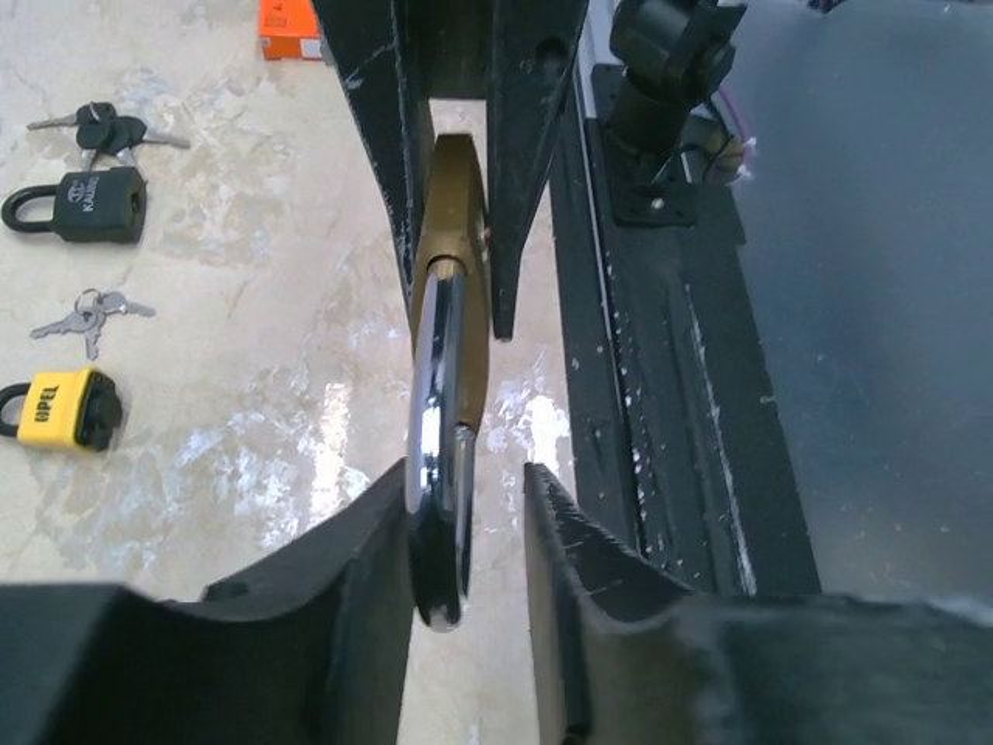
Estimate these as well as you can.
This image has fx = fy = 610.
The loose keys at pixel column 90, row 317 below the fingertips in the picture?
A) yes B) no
B
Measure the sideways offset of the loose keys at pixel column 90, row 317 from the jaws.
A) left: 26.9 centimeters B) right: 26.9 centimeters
A
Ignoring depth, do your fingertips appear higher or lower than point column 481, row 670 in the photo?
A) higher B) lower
A
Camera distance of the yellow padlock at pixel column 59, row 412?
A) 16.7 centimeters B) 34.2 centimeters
B
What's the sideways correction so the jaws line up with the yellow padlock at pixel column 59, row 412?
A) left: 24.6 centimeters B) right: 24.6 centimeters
A
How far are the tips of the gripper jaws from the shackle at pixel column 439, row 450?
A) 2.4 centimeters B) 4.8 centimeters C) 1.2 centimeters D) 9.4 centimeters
B
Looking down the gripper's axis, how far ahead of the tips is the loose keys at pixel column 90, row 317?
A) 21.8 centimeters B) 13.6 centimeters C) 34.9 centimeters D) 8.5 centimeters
A
